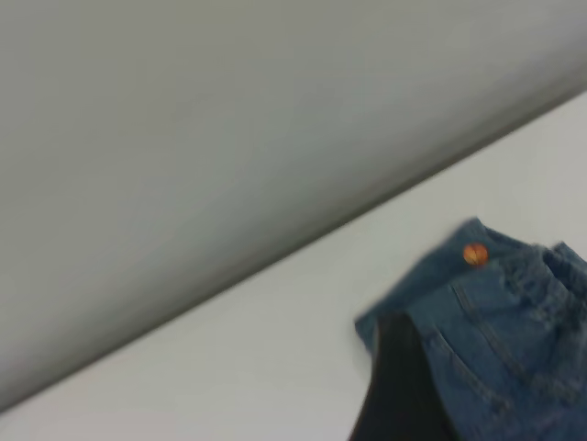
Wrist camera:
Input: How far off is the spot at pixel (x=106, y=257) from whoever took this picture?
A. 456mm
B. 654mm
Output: B
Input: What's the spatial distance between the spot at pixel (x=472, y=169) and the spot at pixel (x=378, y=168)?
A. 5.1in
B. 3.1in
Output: A
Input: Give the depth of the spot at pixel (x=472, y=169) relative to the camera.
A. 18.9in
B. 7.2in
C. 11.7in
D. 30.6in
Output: D
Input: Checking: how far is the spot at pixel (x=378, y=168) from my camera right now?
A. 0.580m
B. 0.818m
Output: B
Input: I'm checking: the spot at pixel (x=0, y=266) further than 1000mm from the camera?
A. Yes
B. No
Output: B
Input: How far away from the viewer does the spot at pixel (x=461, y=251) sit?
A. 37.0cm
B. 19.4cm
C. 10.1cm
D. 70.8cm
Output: D
